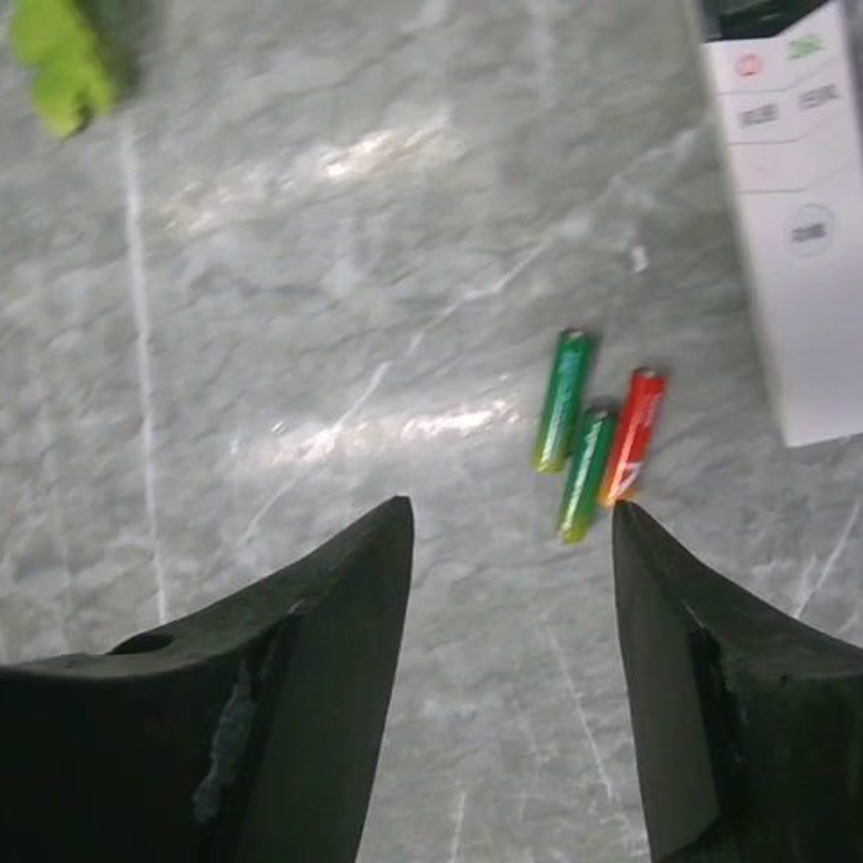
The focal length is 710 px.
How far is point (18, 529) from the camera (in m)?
0.271
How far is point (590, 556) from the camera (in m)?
0.235
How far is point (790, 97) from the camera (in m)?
0.155
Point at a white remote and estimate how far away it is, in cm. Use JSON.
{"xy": [779, 67], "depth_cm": 15.3}
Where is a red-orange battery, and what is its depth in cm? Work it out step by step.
Position in the image: (648, 385)
Endpoints: (613, 503), (651, 370)
Size in the image = √((651 - 613)² + (503 - 370)²) = 138 px
True size ≈ 4.3 cm
Distance from the camera = focal length × true size / size in the image = 710 × 4.3 / 138 = 22.1 cm
